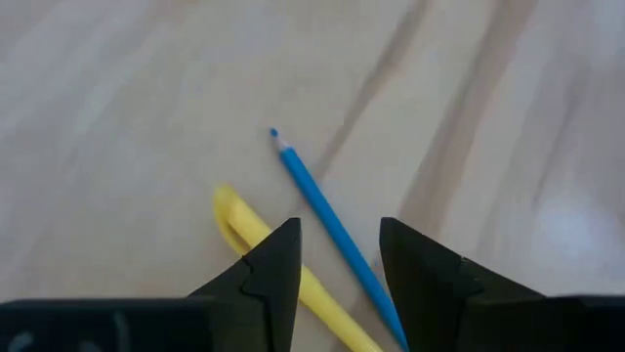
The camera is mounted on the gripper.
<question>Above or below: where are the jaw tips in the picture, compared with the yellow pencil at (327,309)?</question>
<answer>above</answer>
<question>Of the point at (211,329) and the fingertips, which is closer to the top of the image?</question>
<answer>the fingertips</answer>
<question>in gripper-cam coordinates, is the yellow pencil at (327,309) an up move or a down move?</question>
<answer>down</answer>
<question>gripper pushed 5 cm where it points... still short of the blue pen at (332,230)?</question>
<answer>no</answer>
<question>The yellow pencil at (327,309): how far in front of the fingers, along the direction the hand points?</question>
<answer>roughly 1.3 cm</answer>
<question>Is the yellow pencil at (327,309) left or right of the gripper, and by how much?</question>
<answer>0.5 cm left</answer>
